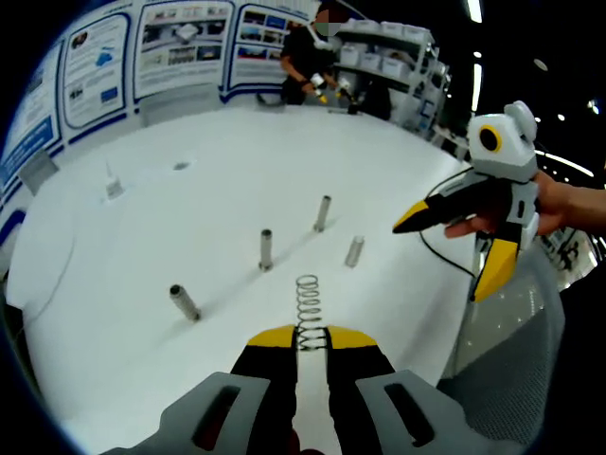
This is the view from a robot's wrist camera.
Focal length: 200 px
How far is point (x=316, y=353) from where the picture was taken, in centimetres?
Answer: 17.3 centimetres
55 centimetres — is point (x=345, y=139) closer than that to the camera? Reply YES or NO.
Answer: NO
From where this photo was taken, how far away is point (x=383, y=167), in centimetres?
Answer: 55.3 centimetres
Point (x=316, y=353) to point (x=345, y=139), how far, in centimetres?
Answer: 70.2 centimetres
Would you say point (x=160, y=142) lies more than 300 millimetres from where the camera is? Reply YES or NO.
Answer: YES
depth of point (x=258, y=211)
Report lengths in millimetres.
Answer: 308 millimetres
